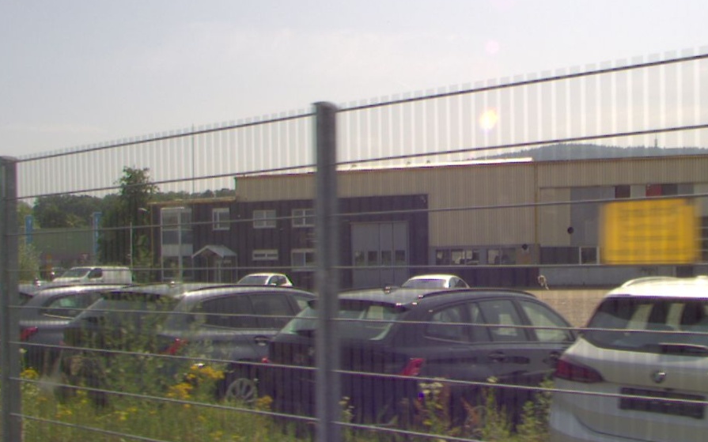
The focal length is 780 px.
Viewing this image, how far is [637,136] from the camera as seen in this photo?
7.59 feet

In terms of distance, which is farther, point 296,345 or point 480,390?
point 480,390

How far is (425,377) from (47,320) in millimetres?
2177

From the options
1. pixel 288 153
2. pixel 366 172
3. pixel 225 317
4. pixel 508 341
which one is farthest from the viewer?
pixel 225 317

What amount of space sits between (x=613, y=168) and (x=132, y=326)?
50408 millimetres

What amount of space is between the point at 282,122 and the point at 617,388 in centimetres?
272

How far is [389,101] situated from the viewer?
114 inches

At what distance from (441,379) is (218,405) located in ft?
9.05

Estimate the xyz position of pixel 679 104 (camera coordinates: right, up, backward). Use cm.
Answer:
(98, 34, -225)

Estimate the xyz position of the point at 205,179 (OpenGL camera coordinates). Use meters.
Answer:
(-0.65, 0.17, -3.60)

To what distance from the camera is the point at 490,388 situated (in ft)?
20.7

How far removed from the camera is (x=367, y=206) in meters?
3.00

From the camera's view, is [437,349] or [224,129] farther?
[224,129]

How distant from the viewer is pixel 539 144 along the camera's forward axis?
2.54 meters

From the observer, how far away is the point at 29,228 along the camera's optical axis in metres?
4.60

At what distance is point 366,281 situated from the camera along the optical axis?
291 cm

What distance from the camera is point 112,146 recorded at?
4106mm

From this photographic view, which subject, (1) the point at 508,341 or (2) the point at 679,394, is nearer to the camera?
(1) the point at 508,341

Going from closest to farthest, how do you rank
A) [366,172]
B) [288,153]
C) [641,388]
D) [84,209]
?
[366,172], [288,153], [84,209], [641,388]

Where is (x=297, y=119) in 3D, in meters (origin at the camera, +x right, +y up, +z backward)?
(-0.22, 0.40, -3.28)

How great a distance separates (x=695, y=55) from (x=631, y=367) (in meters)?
2.73

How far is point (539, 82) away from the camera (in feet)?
8.36

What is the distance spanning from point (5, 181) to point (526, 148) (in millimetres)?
3369
